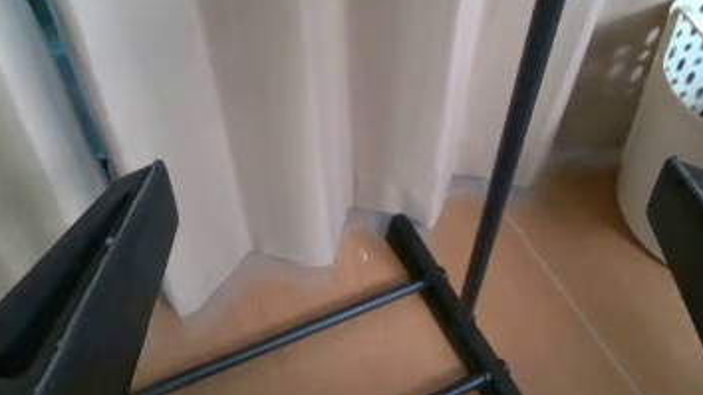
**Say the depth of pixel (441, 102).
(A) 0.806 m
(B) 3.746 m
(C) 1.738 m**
A

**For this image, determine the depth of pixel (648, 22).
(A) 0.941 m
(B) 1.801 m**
A

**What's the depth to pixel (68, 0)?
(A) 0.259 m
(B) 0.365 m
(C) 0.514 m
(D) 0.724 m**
C

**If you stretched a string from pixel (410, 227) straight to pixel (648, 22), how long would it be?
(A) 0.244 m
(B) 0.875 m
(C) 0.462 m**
C

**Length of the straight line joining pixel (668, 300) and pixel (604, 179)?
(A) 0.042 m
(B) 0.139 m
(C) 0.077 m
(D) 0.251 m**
D

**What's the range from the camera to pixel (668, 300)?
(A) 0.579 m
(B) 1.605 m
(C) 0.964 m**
C

